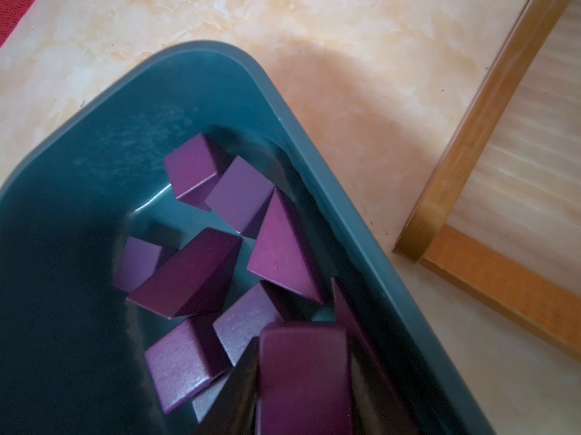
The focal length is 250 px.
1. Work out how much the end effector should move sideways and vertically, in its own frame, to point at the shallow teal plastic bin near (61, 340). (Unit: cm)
12.0 cm left and 2.1 cm down
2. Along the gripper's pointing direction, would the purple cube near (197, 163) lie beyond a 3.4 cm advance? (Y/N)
Y
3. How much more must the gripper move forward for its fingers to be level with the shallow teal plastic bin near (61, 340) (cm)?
approx. 1.9 cm
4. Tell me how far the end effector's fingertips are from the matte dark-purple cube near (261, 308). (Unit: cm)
approx. 2.7 cm
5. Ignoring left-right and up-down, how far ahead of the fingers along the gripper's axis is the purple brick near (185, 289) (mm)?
approx. 33 mm
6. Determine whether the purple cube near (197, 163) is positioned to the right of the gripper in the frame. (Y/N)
N
